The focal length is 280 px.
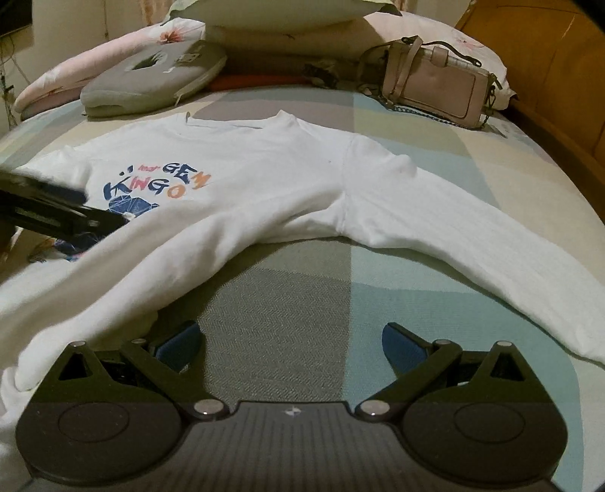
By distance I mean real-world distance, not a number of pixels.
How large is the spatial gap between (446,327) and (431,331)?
11mm

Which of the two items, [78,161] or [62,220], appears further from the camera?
[78,161]

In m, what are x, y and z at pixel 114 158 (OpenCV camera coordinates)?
(-0.222, -0.126, 0.283)

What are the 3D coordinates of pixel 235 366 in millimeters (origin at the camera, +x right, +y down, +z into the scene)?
(-28, 52, 129)

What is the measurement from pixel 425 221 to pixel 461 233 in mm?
31

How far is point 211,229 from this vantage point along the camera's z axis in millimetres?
159

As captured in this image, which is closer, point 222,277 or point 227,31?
point 222,277

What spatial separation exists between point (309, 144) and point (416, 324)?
21.4 cm

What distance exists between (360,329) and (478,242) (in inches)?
4.72

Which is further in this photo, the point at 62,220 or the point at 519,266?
the point at 519,266

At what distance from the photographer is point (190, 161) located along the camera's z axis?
26.0 centimetres

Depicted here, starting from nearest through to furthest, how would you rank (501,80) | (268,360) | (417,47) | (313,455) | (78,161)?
1. (313,455)
2. (268,360)
3. (78,161)
4. (417,47)
5. (501,80)

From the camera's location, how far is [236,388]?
4.80 inches

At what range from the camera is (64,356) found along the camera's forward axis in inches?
2.51

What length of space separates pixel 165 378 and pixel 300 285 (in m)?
0.107

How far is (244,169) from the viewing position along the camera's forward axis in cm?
24.2

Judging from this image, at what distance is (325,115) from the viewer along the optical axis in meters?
0.365

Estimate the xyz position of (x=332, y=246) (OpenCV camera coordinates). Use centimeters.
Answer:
(2.5, -0.8, 18.5)

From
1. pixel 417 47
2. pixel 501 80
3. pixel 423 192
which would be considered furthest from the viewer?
pixel 501 80

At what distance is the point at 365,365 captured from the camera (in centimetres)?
13.0

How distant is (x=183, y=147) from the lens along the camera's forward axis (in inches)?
11.26

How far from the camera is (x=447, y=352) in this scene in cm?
7.9

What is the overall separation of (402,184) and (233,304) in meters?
0.182
